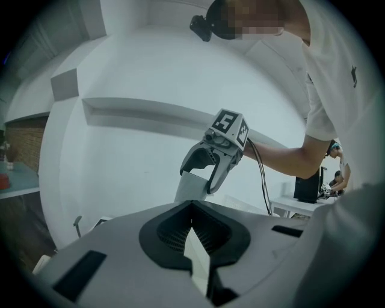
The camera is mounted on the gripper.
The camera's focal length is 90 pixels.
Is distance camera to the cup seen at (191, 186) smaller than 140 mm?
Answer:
No
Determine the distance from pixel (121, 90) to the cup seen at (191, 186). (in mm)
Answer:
719 mm
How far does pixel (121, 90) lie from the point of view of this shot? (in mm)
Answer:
434 mm
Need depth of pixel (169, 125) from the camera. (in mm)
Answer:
653 mm
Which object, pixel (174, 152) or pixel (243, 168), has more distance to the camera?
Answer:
Pixel (243, 168)
